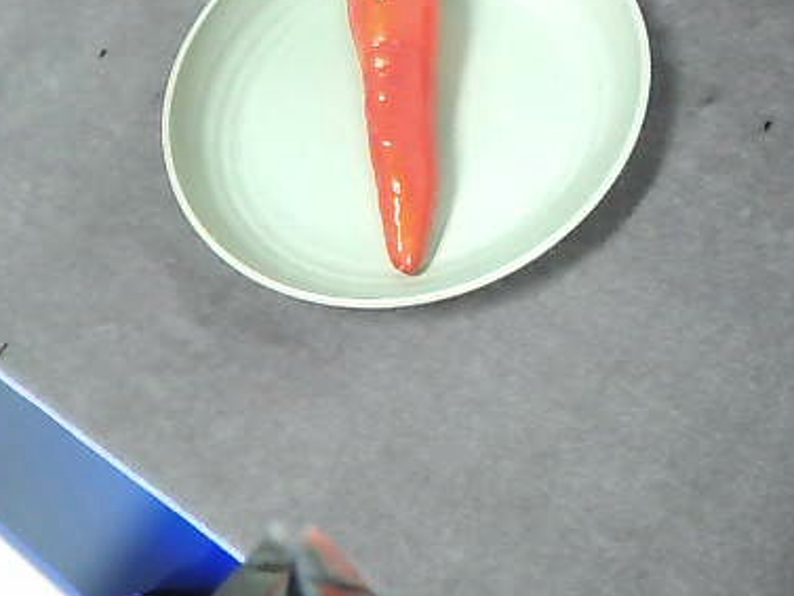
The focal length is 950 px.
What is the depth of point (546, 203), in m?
0.37
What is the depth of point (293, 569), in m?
0.12
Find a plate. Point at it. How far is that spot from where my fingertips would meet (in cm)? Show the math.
Where the fingertips would meet: pixel (294, 556), depth: about 13.4 cm
Plate: pixel (546, 62), depth: about 40.0 cm
Ahead = object depth - fingertip depth = 40.0 - 13.4 = 26.6 cm
Right of the fingertips: about 10.6 cm
Down from the fingertips: about -15.7 cm
Straight-line distance = sqrt(ahead^2 + right^2 + down^2) = sqrt(26.6^2 + 10.6^2 + (-15.7)^2) = 32.7 cm
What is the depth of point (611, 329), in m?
0.36
